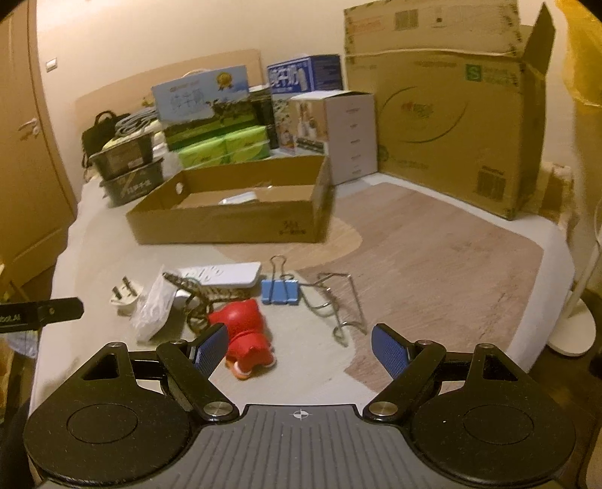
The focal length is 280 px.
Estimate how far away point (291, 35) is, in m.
1.344
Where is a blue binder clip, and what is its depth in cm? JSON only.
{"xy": [283, 289], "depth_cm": 31.0}
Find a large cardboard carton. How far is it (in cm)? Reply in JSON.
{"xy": [461, 121], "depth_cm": 37.8}
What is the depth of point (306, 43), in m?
1.295
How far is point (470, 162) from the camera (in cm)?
40.2
